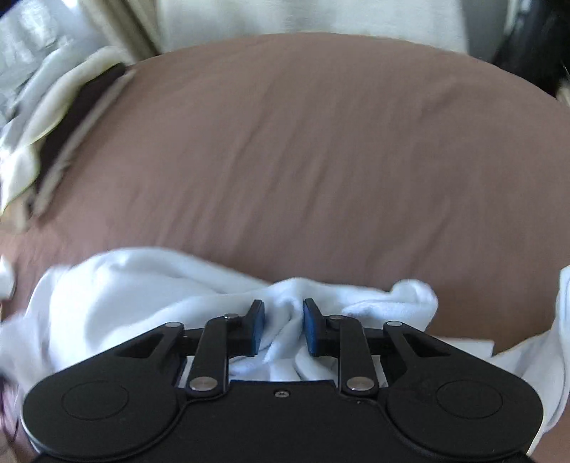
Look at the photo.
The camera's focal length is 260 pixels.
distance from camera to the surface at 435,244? Approx. 182 mm
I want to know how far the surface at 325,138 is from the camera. Approx. 244 mm
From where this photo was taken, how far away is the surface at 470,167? Approx. 197 mm
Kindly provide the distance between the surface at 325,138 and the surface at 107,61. Approx. 473 mm
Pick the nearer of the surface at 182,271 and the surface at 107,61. The surface at 182,271
